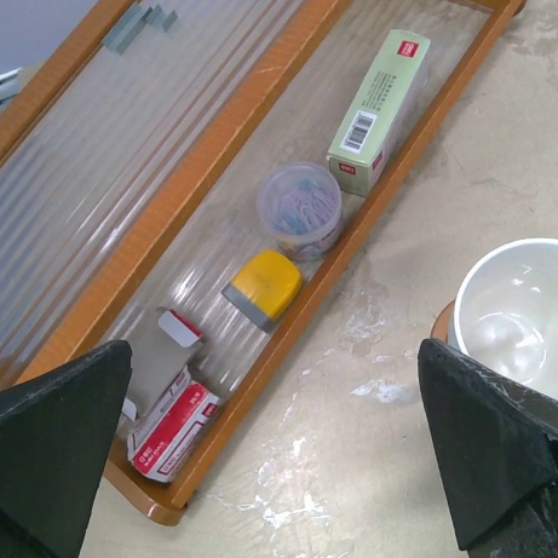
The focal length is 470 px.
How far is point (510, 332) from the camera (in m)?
0.314
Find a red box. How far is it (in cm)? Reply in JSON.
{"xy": [166, 425], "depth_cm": 31.3}
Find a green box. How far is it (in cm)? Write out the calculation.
Pixel: (378, 92)
Opposite edges: (352, 99), (398, 120)
Apparent size = sqrt((398 - 352)^2 + (120 - 99)^2) = 51 px
Physical size: about 3.7 cm
Depth = focal length * physical size / apparent size = 470 * 3.7 / 51 = 34.1 cm
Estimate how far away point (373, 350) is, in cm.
34.2
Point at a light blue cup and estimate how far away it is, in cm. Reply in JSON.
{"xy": [547, 322], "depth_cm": 28.3}
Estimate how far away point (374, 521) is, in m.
0.307
